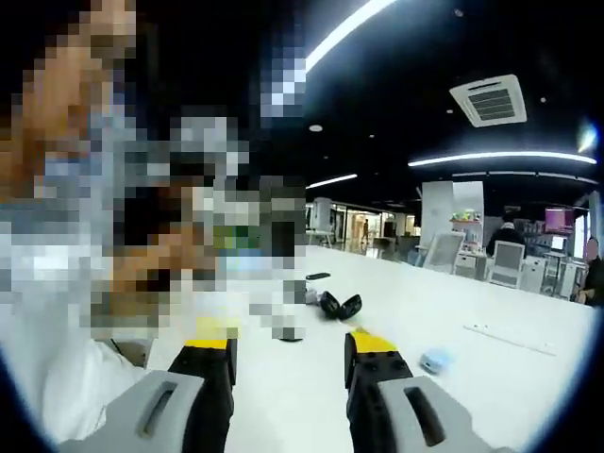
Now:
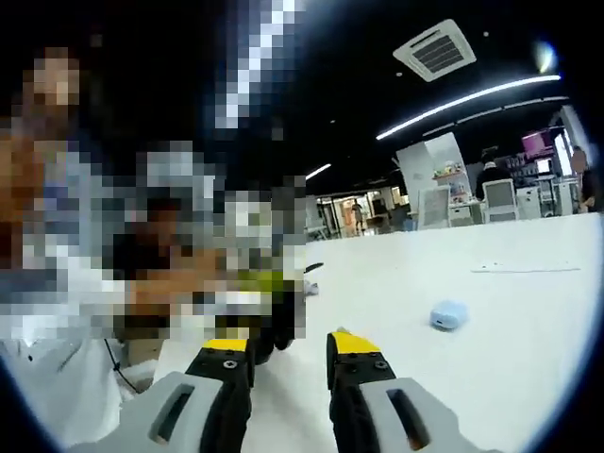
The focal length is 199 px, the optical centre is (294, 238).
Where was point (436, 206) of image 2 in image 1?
[446, 249]
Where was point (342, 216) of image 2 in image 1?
[351, 228]
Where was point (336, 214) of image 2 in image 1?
[346, 224]
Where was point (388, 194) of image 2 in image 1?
[401, 221]
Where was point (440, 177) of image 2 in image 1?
[457, 221]
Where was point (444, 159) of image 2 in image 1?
[466, 204]
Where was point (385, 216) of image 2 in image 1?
[392, 241]
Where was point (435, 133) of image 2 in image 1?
[465, 177]
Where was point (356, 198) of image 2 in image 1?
[370, 215]
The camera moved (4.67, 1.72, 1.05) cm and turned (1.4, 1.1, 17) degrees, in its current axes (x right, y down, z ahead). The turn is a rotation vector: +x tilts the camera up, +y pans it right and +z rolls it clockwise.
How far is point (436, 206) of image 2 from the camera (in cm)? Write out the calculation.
Same point in image 1: (446, 249)
Lens distortion: too large to triangulate
Depth ≈ 131.2 cm
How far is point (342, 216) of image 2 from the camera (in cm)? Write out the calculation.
Same point in image 1: (351, 228)
Lens distortion: small
Corrected for the turn = (351, 228) rotated by (-1.4, -1.1, -17) degrees = (342, 217)
Parallax in y = 217 − 216 = 1 px, too small to triangulate
Depth ≈ 520.4 cm
